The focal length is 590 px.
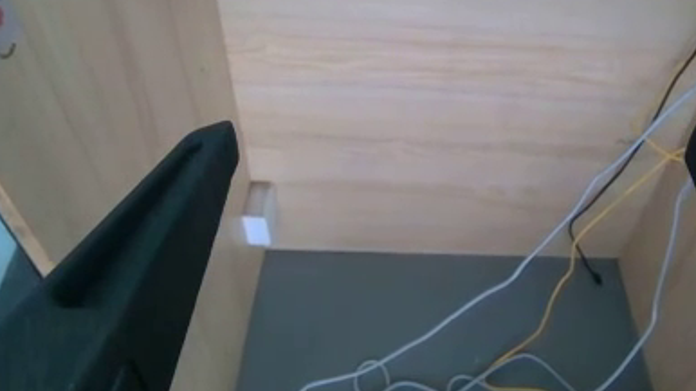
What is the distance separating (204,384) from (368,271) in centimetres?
37.9

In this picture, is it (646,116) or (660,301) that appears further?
(660,301)

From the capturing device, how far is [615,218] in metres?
1.04

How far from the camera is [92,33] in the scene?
484 millimetres

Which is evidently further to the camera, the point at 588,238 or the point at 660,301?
the point at 588,238

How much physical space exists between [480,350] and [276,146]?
501mm

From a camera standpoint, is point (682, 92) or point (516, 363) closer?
point (682, 92)

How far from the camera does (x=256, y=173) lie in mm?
1016

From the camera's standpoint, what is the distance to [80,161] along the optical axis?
0.49 metres

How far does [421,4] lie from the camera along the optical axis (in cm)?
75.1

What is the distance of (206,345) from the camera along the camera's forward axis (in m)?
0.86

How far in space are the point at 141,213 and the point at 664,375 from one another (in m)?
1.07

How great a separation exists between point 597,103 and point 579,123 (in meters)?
0.04

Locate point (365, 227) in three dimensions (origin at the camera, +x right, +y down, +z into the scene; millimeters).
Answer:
(37, 63, 1112)

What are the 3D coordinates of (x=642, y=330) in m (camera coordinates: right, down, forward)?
(0.535, 0.248, 1.022)

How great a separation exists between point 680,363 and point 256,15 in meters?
0.84

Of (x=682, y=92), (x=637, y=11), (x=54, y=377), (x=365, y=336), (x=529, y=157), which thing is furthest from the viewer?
(x=365, y=336)

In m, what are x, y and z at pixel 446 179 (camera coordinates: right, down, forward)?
(0.171, -0.025, 0.998)

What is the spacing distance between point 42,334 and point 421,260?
1.08 m

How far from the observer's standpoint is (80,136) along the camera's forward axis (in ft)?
1.59

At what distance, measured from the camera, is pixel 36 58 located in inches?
16.63

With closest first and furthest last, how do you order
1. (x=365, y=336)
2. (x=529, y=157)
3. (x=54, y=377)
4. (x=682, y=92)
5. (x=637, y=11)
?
(x=54, y=377)
(x=637, y=11)
(x=682, y=92)
(x=529, y=157)
(x=365, y=336)

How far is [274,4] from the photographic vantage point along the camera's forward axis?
30.20 inches
